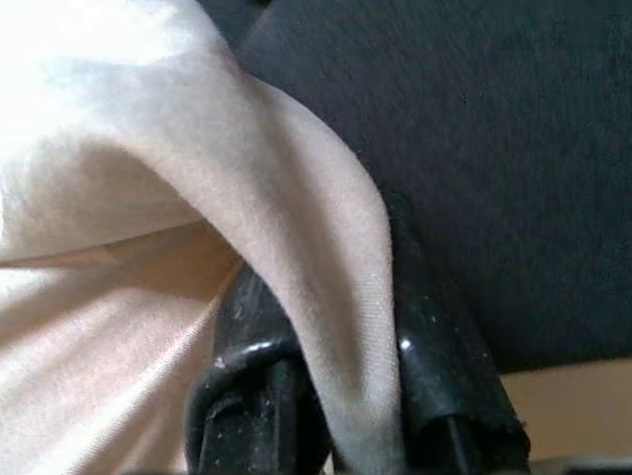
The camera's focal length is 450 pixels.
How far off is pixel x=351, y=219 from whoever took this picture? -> The camera is 63 millimeters from pixel x=351, y=219.
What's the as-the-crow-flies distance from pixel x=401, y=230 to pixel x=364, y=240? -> Somewhere around 10 millimeters.
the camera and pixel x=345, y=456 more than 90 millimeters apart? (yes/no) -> No
